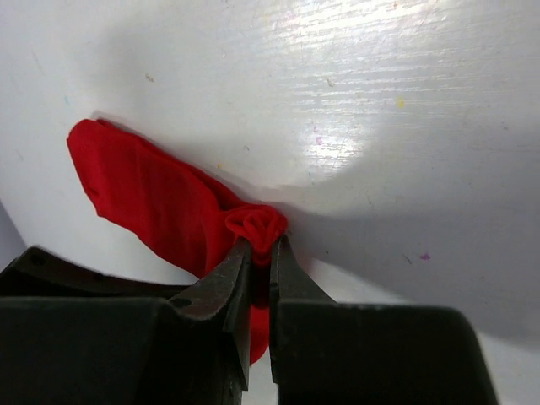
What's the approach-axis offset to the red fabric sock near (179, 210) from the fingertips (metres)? 0.031 m more.
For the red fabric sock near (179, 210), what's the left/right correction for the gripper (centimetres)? Maybe 4.9 cm to the left.
